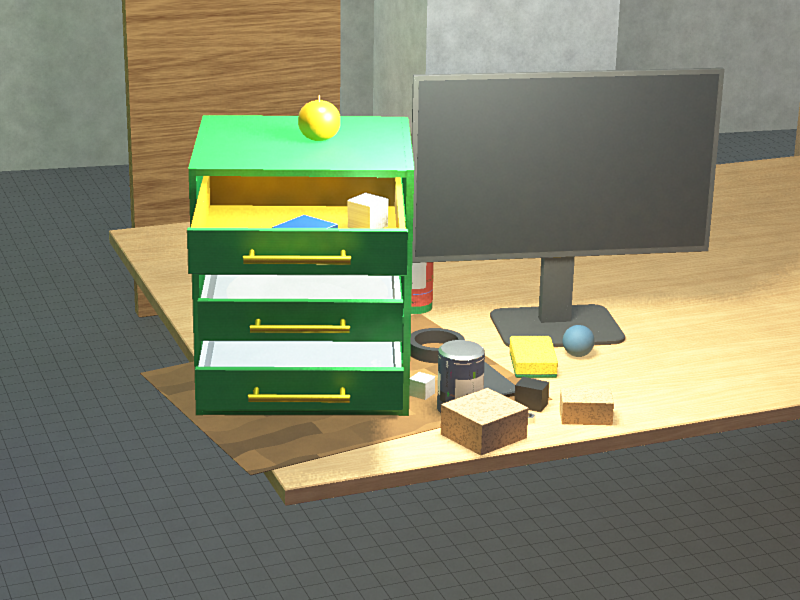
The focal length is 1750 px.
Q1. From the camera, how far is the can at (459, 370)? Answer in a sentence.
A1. The can at (459, 370) lies at roughly 2.75 m from the camera.

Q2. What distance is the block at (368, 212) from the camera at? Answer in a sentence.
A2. The distance between the lens and the block at (368, 212) is 2.60 m.

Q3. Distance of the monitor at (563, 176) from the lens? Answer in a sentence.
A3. The monitor at (563, 176) lies at roughly 3.04 m from the camera.

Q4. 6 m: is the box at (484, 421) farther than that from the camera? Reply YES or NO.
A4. NO

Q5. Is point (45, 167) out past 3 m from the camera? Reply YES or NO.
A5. YES

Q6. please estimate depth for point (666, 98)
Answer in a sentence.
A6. Along the camera's viewing axis, point (666, 98) is 3.01 m out.

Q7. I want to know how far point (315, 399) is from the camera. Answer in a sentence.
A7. The range from the camera to point (315, 399) is 2.55 m.

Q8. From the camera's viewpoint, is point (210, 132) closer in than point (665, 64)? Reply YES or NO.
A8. YES

